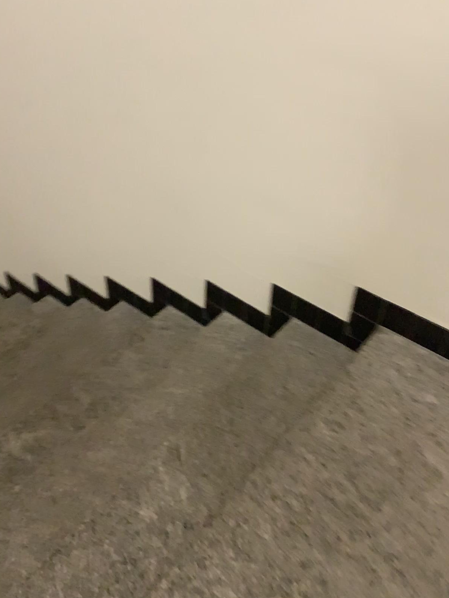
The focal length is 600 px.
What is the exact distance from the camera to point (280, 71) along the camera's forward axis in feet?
5.20

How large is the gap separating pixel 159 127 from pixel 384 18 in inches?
35.1

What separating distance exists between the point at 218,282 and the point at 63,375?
71 cm

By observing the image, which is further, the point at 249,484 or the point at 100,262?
the point at 100,262

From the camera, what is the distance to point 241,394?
6.03ft

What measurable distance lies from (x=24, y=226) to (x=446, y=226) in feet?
6.99

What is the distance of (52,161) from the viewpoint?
8.24ft

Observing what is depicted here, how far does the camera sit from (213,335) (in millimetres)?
2248

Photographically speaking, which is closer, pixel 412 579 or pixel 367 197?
pixel 412 579

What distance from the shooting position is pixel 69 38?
2.04m

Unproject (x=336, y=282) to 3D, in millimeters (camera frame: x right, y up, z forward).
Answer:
(350, 52, 1864)

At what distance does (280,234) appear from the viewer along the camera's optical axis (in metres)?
1.91

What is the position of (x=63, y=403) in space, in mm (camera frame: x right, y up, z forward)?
(-571, -370, 2164)

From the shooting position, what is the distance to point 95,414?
6.65 ft

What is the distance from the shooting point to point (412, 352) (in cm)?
176

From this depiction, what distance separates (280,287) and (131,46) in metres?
0.92

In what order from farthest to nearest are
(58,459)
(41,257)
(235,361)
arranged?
(41,257) > (235,361) > (58,459)

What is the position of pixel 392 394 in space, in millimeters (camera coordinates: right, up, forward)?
(457, -260, 1633)

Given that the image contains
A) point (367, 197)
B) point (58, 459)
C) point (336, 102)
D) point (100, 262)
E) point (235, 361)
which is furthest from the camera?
point (100, 262)

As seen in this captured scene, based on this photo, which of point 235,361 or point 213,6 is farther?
point 235,361

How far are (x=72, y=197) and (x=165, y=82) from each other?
0.87 meters

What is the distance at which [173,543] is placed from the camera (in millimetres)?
1451

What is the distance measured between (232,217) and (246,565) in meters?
1.11
